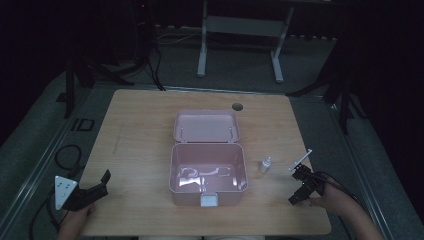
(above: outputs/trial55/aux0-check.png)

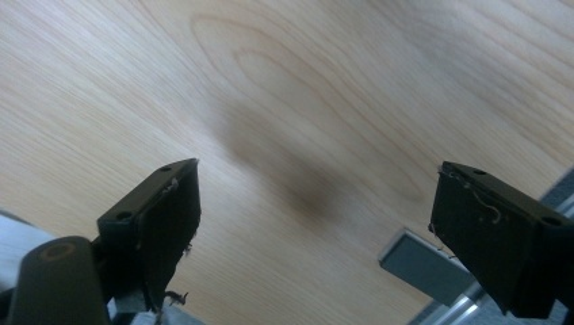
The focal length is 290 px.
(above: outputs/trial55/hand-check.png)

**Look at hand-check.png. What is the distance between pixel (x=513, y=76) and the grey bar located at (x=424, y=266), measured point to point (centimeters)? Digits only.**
9.1

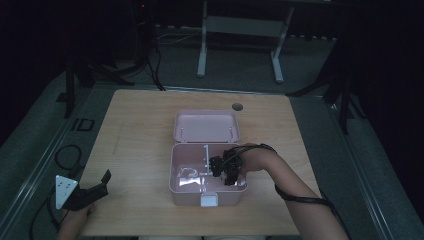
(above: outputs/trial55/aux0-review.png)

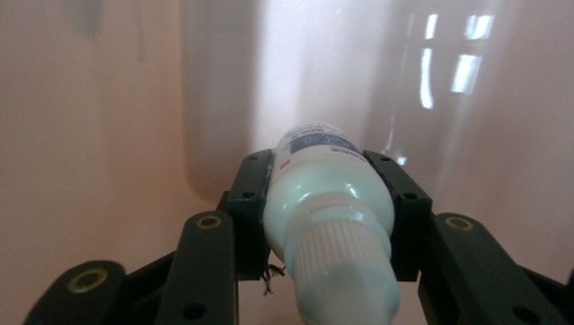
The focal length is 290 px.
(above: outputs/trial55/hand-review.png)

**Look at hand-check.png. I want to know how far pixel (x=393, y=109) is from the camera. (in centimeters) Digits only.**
12.3

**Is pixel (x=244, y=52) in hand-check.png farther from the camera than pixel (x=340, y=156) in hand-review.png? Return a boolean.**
true

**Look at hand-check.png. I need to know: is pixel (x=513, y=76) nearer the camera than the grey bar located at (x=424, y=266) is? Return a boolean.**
true

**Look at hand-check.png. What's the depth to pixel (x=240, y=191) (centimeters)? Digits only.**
13.5

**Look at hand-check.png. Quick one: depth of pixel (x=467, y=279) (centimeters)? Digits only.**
13.9

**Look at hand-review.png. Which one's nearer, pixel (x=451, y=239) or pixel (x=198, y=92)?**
pixel (x=451, y=239)

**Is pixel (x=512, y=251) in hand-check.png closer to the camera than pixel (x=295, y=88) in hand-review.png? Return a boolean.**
true

